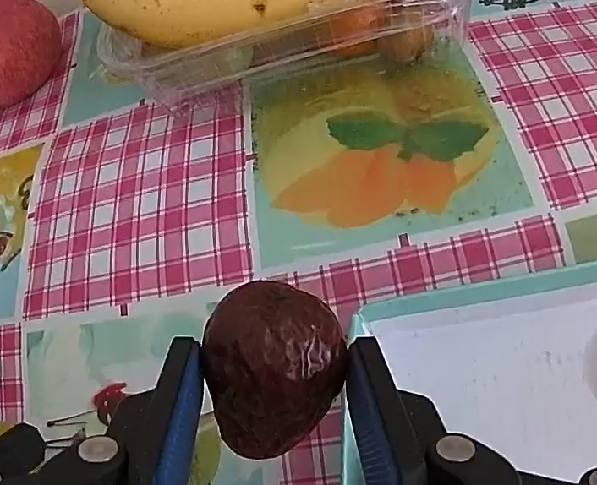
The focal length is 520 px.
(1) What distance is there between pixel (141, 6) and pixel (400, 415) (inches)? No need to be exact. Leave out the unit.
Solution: 8
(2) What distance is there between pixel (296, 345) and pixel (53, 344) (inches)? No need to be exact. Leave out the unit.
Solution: 6
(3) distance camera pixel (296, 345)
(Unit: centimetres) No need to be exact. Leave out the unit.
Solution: 11
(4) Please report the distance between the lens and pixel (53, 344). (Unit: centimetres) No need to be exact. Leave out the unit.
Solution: 22
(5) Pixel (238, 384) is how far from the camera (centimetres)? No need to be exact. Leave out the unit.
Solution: 11
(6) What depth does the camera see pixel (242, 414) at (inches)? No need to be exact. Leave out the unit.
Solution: 4
